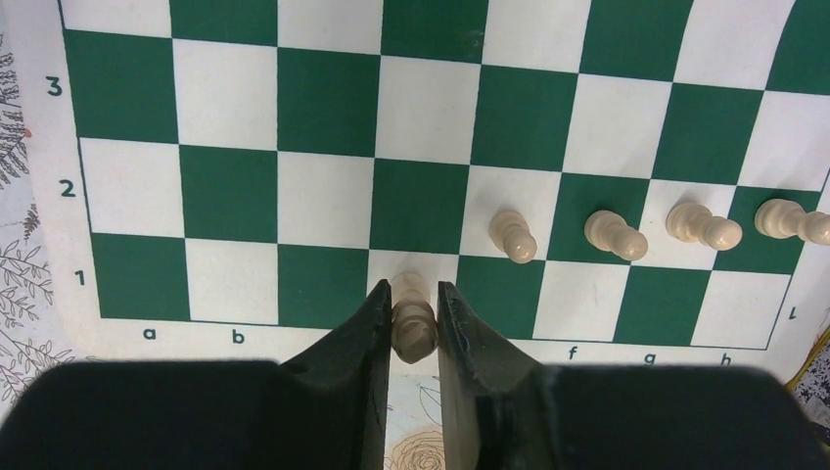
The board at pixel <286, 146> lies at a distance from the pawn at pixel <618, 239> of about 13cm.
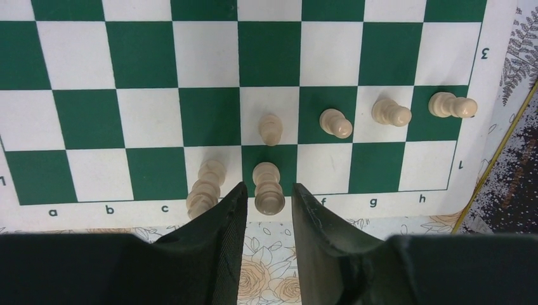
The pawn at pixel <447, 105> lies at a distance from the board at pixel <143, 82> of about 19cm.
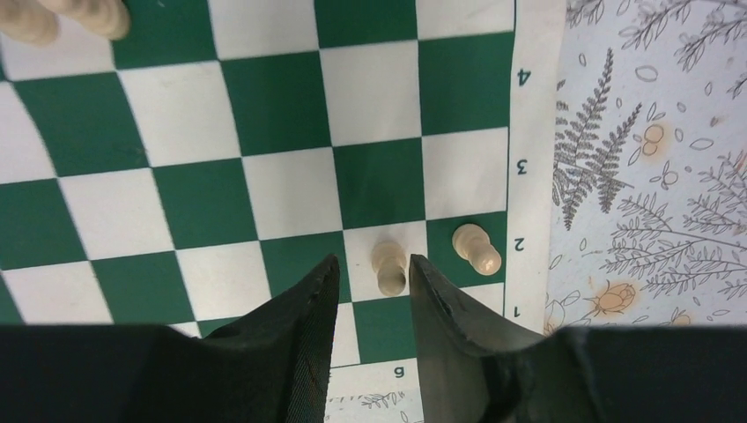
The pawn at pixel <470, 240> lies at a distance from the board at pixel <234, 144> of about 11cm.
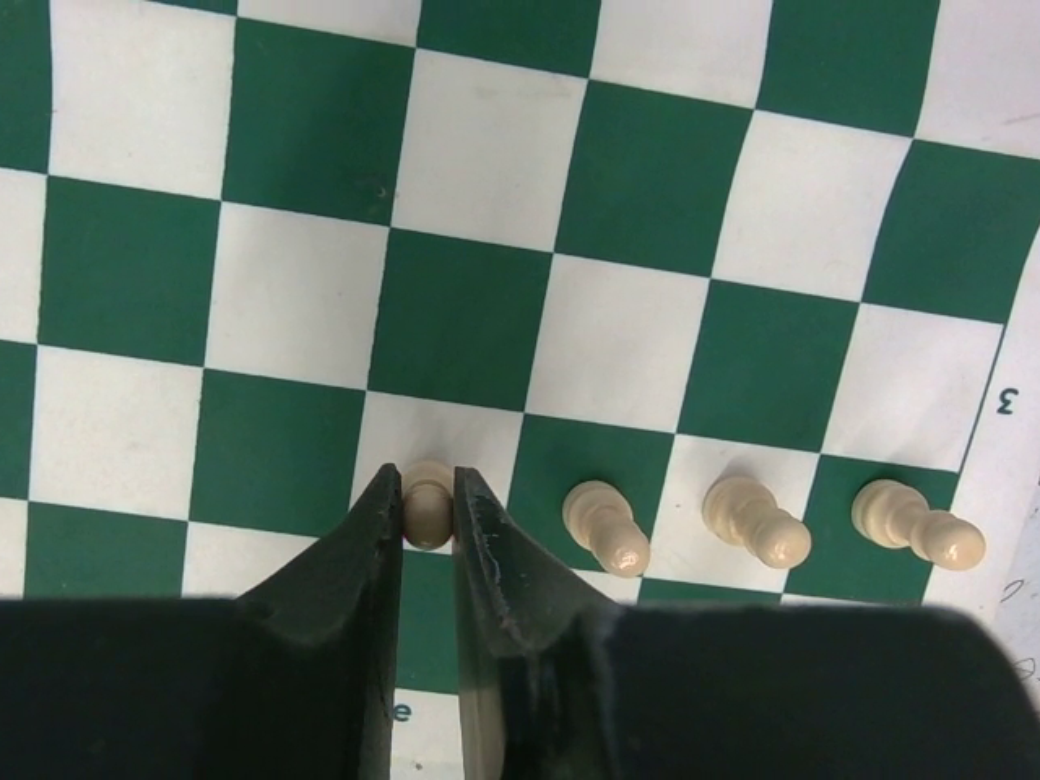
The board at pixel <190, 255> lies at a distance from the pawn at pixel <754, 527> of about 14cm.
